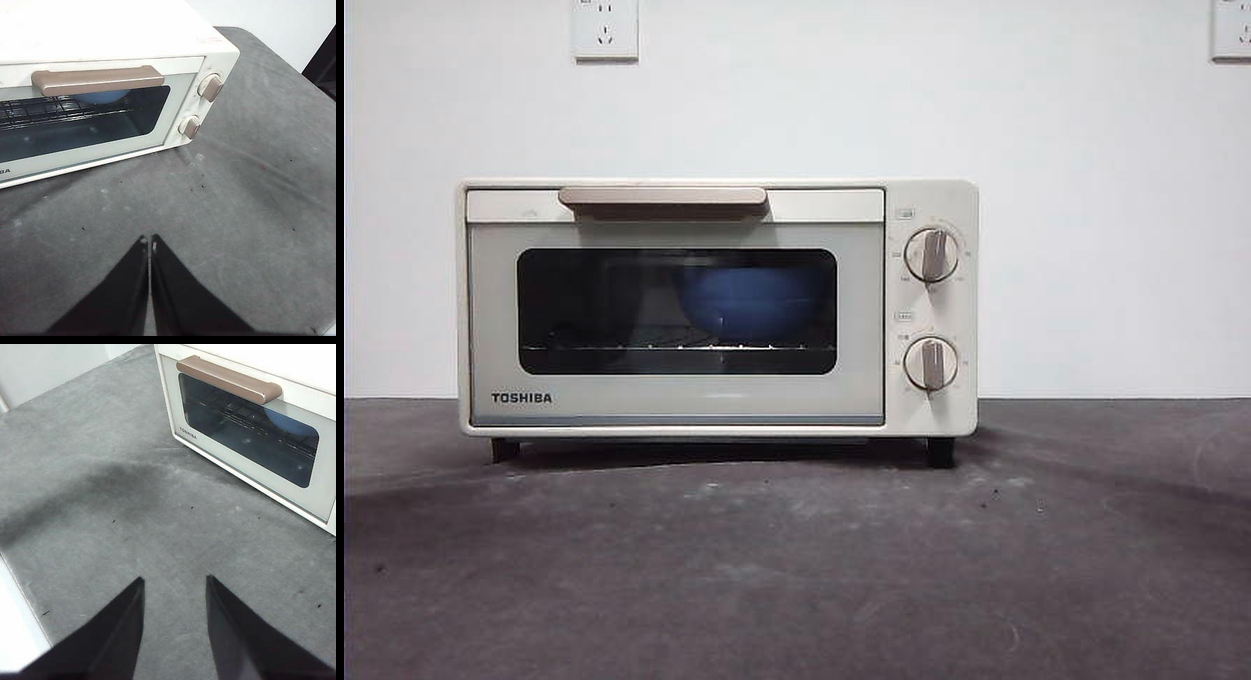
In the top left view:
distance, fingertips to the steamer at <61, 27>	276 millimeters
